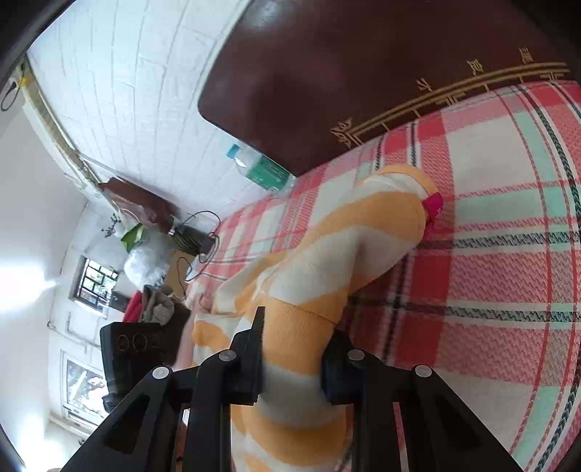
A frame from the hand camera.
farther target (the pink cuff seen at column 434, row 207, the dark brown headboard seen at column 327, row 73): dark brown headboard
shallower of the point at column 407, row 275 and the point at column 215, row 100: point at column 407, row 275
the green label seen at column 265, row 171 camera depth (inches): 16
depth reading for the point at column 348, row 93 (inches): 9
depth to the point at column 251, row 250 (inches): 18
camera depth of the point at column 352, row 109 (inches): 9
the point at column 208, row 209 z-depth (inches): 32
